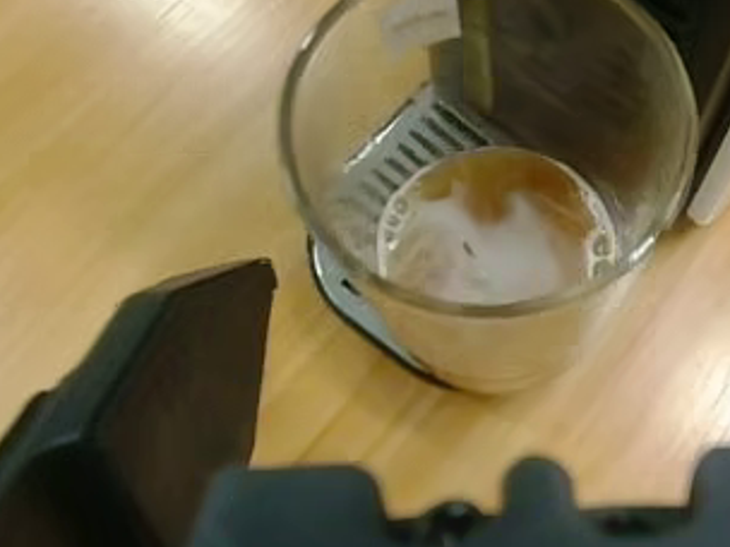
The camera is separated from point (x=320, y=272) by 21.4 cm.
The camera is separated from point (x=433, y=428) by 21.1 cm.
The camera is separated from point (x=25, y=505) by 7.6 cm.
